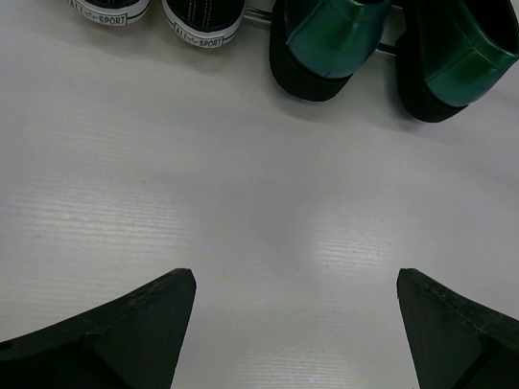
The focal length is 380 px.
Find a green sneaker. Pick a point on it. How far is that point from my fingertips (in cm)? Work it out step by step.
Where the fingertips would meet: pixel (295, 276), depth: about 14.9 cm
Green sneaker: pixel (322, 38), depth: about 27.6 cm
Ahead = object depth - fingertip depth = 27.6 - 14.9 = 12.7 cm
Right of the fingertips: about 1.5 cm
Down from the fingertips: about -16.2 cm
Total distance = sqrt(ahead^2 + right^2 + down^2) = sqrt(12.7^2 + 1.5^2 + (-16.2)^2) = 20.6 cm
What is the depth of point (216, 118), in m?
0.34
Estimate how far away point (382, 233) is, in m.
0.40
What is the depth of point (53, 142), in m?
0.29
